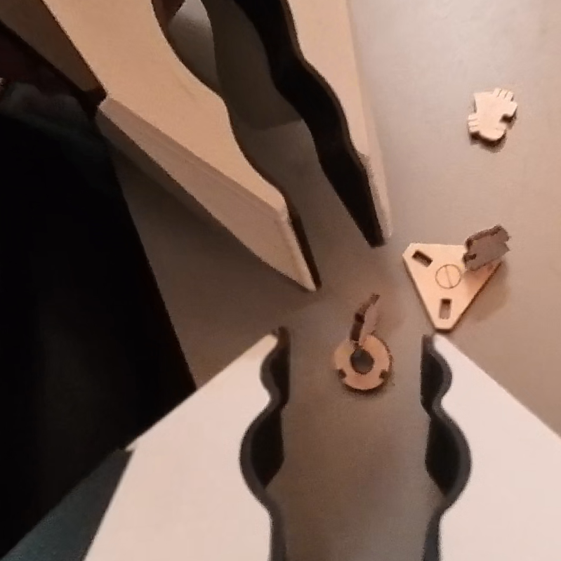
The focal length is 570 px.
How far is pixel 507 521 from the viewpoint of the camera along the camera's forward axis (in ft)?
0.23

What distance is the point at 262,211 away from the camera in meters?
0.14

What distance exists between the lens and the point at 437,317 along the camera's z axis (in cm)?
16.7

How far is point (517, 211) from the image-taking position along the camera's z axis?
0.17m

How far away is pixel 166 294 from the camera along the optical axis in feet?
0.67

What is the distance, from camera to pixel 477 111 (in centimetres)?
18.3

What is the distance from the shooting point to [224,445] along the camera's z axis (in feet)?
0.30

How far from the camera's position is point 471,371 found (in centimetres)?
10.9

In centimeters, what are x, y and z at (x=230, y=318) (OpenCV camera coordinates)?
(-1.5, 1.4, 19.3)

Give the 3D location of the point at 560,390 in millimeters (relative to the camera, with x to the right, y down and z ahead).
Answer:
(80, 31, 149)

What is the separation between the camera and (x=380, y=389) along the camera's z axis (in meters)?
0.17
